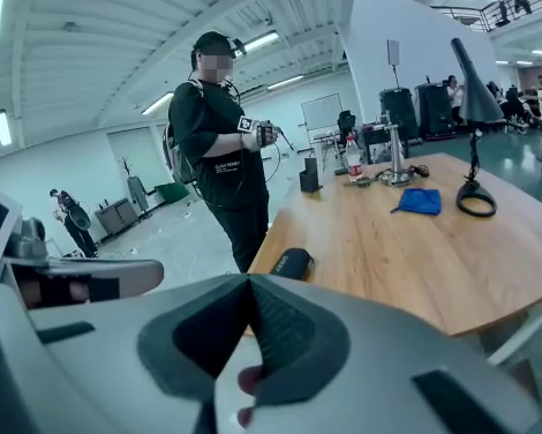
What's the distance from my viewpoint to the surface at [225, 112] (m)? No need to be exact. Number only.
0.7
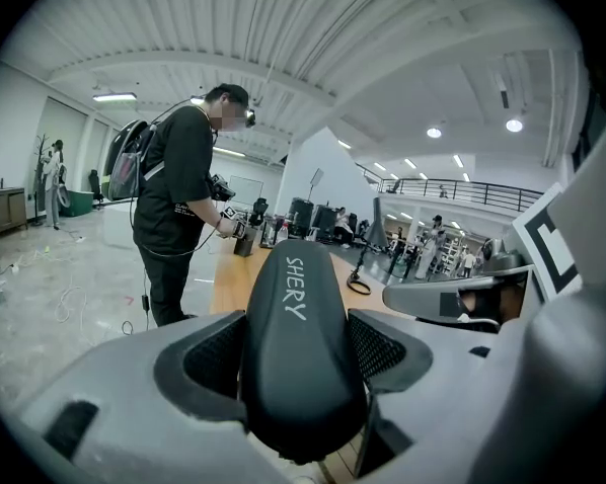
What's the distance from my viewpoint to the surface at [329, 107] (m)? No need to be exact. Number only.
1.9
